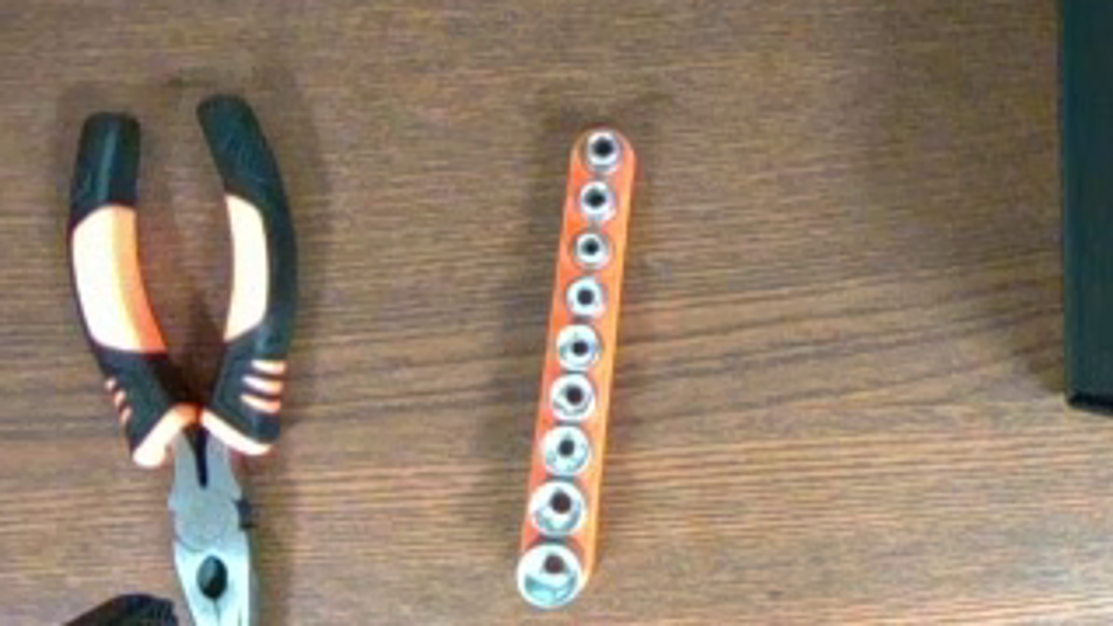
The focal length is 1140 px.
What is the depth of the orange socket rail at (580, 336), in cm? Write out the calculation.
Actual size ≈ 12.0 cm
Opposite edges: (552, 608), (602, 131)
Apparent size = √((602 − 552)² + (608 − 131)²) = 480 px
Depth = focal length × actual size / apparent size = 1140 × 12.0 / 480 = 28.5 cm
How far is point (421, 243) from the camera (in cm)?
30.4
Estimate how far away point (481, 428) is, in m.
0.300
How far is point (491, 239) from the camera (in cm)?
30.4
